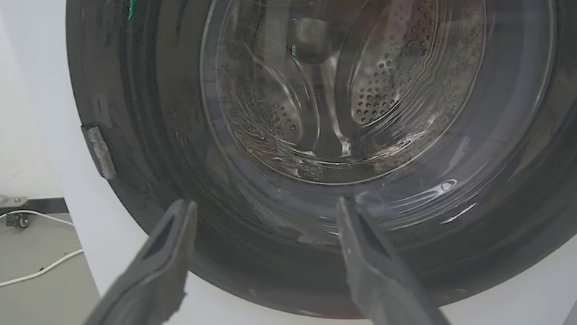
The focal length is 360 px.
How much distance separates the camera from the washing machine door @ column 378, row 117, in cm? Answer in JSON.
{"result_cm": 41.1}
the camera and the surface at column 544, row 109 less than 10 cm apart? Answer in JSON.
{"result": false}
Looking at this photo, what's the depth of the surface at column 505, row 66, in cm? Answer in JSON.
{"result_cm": 35.9}
